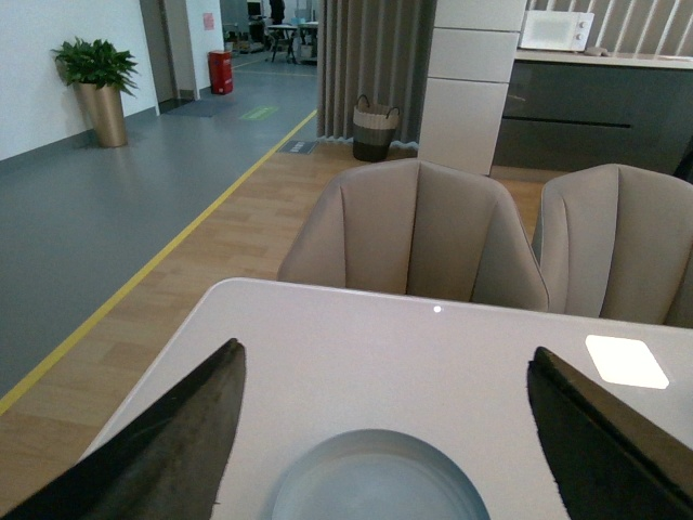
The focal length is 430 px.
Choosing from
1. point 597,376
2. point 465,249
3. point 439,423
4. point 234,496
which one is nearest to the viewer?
point 234,496

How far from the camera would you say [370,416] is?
52.1cm

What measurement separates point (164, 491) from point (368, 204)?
2.476 feet

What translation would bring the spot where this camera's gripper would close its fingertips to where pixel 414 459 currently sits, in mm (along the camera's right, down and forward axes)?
(63, 182, 350)

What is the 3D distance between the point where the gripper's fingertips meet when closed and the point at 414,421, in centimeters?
45.0

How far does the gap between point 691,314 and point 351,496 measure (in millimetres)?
780

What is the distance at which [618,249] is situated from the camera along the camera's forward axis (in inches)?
33.01

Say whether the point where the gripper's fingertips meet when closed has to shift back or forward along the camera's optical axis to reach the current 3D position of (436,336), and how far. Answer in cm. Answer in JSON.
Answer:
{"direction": "forward", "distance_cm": 55.9}

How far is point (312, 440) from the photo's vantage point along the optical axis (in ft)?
1.606

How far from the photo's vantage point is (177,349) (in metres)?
0.617

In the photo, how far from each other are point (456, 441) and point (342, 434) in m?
0.132

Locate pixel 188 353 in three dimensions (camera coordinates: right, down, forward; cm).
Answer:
(-22.2, 12.4, 60.9)

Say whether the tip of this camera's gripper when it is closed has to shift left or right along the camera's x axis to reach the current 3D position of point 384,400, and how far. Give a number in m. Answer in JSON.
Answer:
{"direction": "right", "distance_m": 0.040}

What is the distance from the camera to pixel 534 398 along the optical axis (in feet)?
0.321

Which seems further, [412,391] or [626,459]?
[412,391]

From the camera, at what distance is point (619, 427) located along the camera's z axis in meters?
0.072

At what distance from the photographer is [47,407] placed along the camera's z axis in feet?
4.529

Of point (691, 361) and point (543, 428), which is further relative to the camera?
point (691, 361)

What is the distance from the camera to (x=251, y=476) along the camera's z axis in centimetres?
44.7

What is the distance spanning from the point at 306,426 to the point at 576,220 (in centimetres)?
63.4

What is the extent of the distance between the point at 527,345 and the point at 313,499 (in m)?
0.397

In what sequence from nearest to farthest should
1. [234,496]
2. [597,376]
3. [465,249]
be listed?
[234,496]
[597,376]
[465,249]

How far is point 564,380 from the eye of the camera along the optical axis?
8.4 cm

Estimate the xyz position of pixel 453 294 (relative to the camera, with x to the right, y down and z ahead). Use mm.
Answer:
(204, 53, 826)

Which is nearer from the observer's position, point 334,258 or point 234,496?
point 234,496

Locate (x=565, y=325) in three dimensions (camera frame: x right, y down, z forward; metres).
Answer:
(0.353, 0.095, 0.689)
